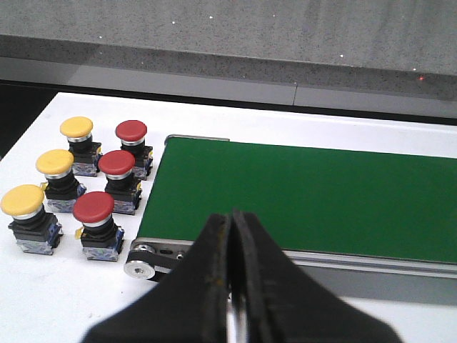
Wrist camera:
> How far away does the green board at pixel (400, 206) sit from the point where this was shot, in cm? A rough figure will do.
36 cm
